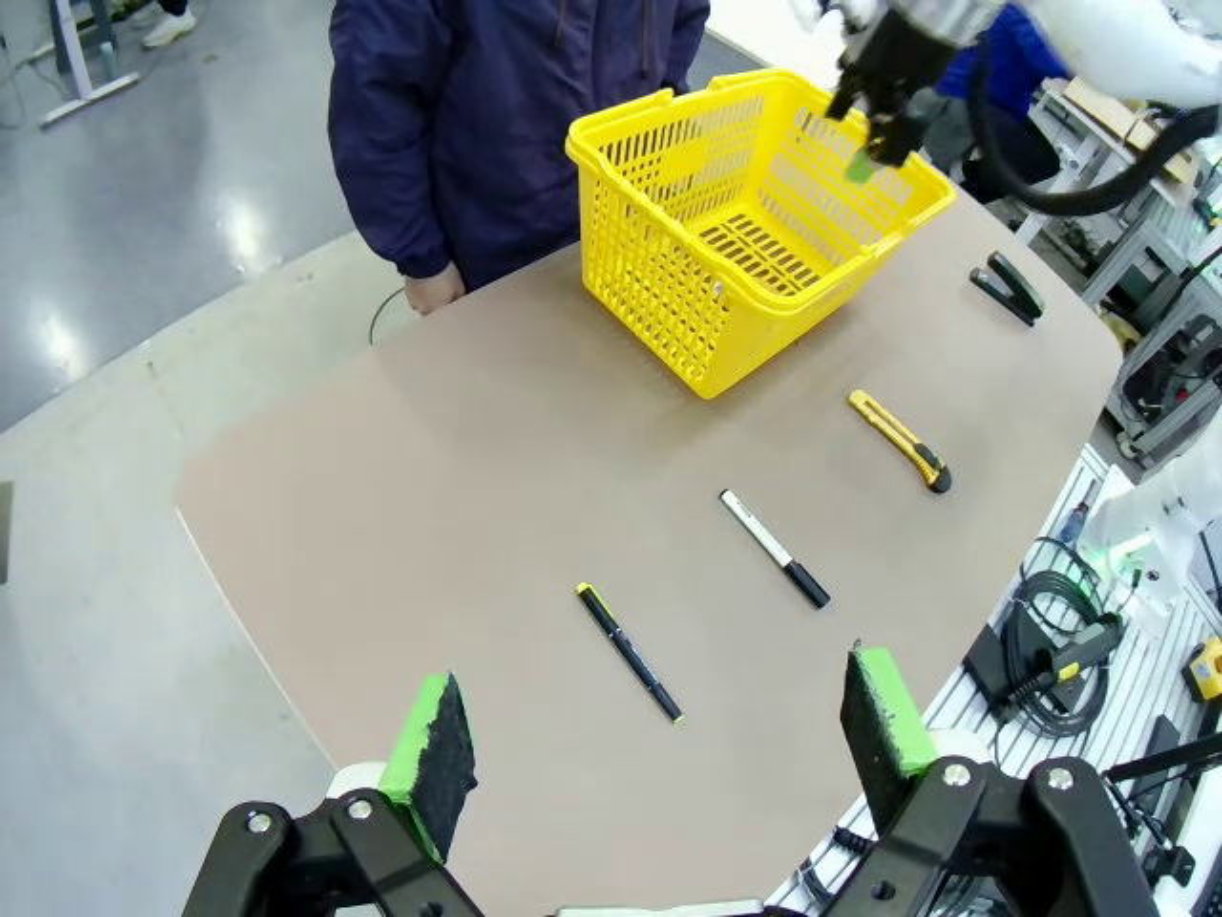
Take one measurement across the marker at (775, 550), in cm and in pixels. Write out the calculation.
Physical size ≈ 13.7 cm
Edge pixels: (722, 492), (825, 604)
Apparent size = √((825 − 722)² + (604 − 492)²) = 152 px
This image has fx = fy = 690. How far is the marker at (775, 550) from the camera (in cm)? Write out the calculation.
Depth = focal length × physical size ÷ apparent size = 690 × 13.7 ÷ 152 = 62.2 cm
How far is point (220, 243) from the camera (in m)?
1.795
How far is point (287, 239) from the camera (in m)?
1.843
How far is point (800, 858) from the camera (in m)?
0.472
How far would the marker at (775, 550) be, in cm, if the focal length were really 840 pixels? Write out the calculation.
Depth = focal length × physical size ÷ apparent size = 840 × 13.7 ÷ 152 = 75.7 cm
